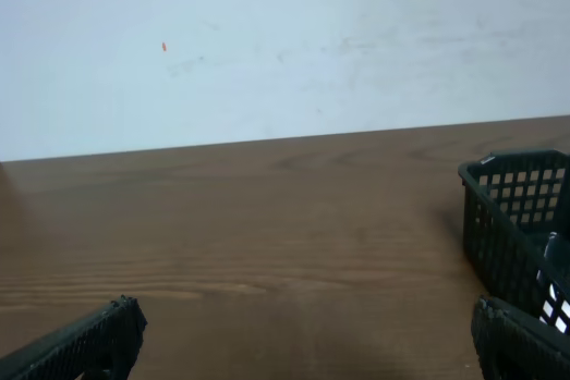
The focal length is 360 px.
The black basket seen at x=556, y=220 on the left side of the tool? Answer yes or no.
=> no
how much further does the gripper need to advance to be level with the black basket
Answer in a sentence.
=> The axial distance from the jaws to the black basket is 224 mm.
